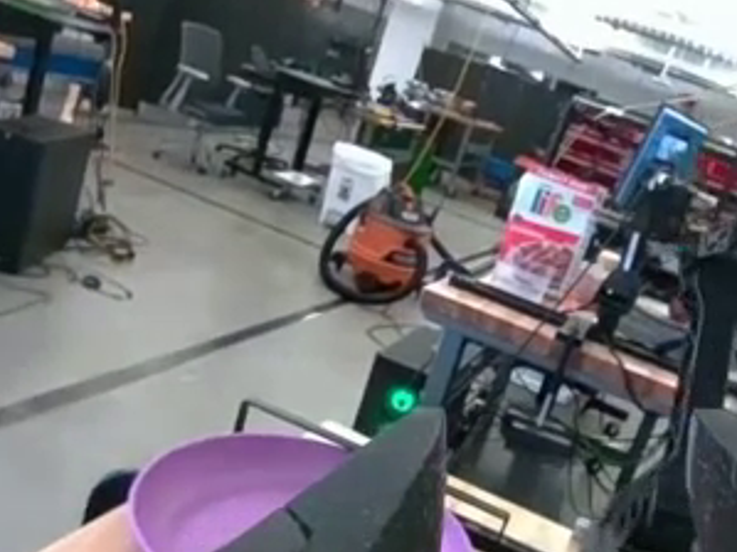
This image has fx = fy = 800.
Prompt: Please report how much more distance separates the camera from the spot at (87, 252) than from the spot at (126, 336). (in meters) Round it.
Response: By about 0.9 m.

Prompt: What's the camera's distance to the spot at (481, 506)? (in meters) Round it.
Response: Roughly 0.9 m from the viewpoint.

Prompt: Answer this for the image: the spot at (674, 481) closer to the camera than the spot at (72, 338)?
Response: yep

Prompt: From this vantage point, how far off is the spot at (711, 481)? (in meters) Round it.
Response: 0.1 m, roughly.

